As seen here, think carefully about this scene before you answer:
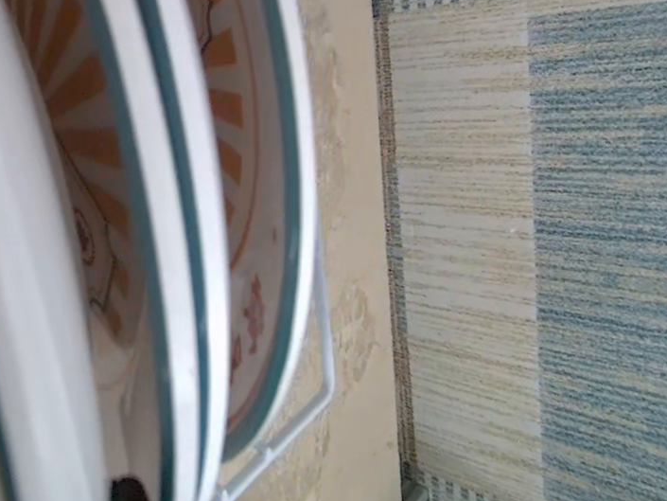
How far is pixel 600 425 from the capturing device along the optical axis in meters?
0.663

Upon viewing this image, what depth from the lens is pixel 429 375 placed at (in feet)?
2.372

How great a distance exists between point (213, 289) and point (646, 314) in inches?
23.28

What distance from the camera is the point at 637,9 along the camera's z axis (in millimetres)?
554

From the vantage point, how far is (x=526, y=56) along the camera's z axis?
593mm

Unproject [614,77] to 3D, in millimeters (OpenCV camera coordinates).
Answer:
(198, -128, 575)

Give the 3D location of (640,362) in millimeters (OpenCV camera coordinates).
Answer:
(221, 74, 633)

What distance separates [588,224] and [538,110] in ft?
0.305

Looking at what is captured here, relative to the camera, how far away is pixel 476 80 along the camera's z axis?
2.015ft

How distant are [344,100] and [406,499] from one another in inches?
15.82

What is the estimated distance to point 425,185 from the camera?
26.07 inches

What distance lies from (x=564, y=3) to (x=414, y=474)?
0.446m

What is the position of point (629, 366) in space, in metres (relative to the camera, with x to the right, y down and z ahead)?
(0.215, 0.079, 0.638)

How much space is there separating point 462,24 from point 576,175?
0.145m

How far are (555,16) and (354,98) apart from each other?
163 mm

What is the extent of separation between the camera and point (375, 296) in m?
0.617

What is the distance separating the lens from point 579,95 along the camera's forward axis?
58.8 centimetres

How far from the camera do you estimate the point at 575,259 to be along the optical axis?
62.9 cm
